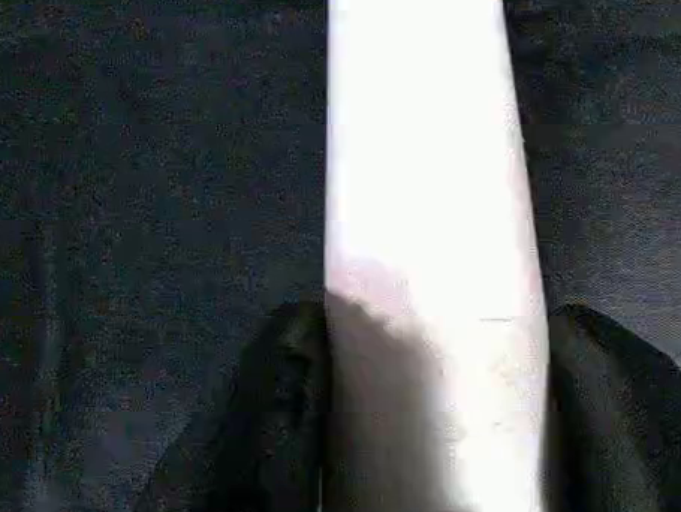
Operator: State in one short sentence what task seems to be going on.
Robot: The gripper seems to be grasping or lining up with a long white object.
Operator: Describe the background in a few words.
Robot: A dark, fabric-like surface
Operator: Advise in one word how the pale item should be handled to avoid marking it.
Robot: Gently
Operator: what is distance of the spot at <425, 208> to the camera
Roughly is fine.
Robot: 4 in, roughly.
Operator: how far between the spot at <425, 208> and pixel <415, 384>
Roughly is fine.
Robot: Around 1 in, point to point.
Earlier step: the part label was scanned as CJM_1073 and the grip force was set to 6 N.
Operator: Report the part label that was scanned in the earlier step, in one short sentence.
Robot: The scanned part label was CJM_1073.
